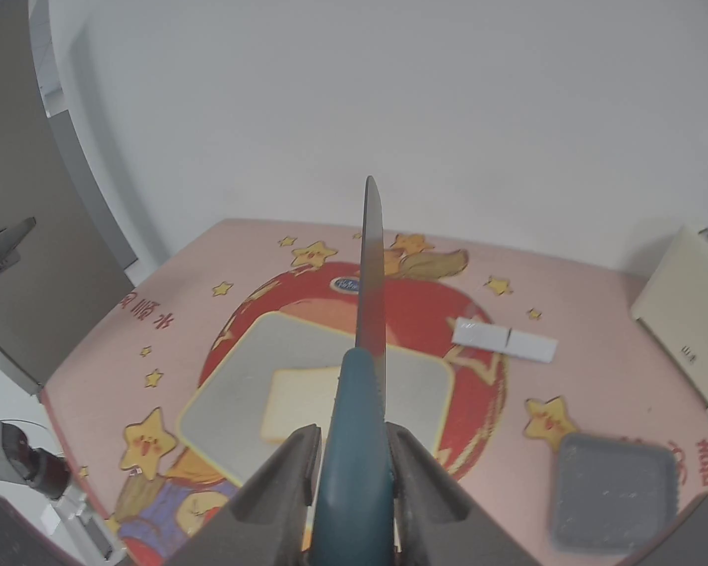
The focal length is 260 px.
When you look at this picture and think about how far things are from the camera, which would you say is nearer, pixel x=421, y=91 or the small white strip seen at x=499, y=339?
The small white strip seen at x=499, y=339.
